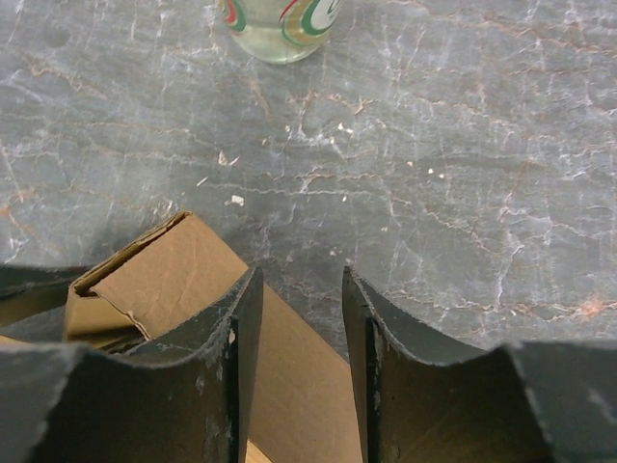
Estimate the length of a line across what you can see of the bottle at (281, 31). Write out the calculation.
Actual span: about 4.9 cm
Edge pixels: (231, 31), (329, 31)
Span in pixels = 329 - 231 = 98 px
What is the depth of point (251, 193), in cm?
22.2
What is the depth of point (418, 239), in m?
0.228
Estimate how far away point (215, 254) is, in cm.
15.2
